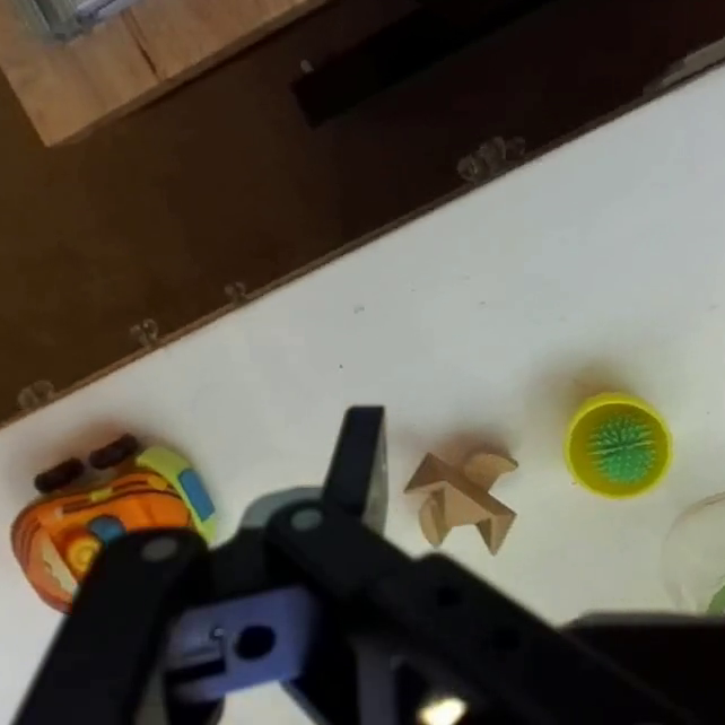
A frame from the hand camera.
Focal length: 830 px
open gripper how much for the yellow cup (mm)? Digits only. 57
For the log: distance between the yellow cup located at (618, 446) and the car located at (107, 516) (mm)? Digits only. 288
